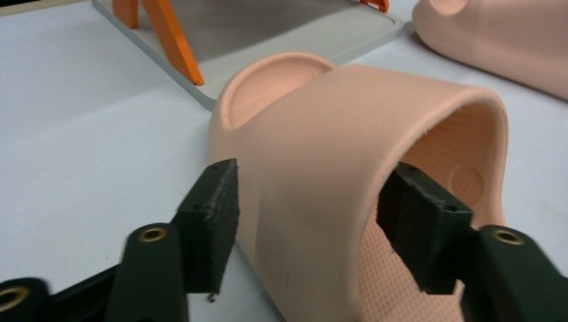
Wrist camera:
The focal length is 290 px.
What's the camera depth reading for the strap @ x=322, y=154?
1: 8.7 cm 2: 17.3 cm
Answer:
1
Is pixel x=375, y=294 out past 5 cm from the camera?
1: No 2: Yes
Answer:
2
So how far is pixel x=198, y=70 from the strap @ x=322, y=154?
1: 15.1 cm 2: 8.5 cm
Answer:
1
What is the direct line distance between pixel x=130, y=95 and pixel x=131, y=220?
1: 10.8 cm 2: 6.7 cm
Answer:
1
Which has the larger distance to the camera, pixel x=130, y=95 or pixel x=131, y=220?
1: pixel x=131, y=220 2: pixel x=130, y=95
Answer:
2
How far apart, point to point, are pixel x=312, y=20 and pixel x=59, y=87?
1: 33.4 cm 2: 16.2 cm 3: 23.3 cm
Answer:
3
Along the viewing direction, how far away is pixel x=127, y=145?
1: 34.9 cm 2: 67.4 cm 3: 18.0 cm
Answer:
3
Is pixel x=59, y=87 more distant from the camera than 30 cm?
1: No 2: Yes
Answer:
1
